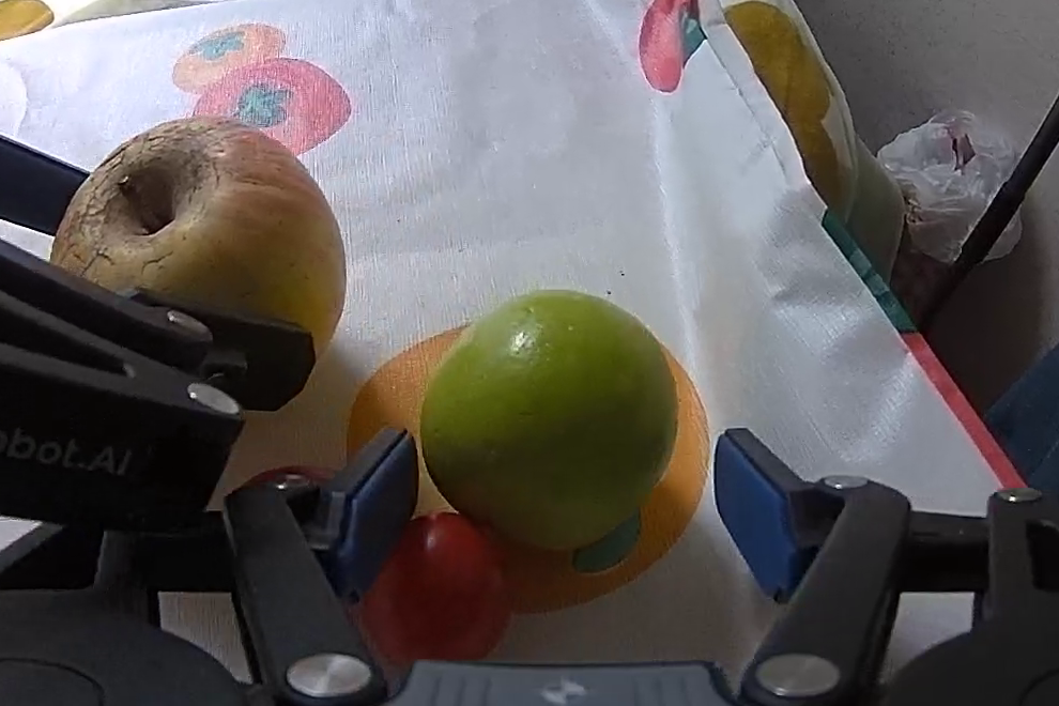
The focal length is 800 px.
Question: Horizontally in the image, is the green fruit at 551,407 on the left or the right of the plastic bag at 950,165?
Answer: Left.

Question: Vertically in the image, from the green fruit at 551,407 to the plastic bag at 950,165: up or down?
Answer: Up.

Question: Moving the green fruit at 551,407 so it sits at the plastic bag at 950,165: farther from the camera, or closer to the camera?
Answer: Farther.

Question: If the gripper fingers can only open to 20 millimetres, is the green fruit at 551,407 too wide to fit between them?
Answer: Yes.

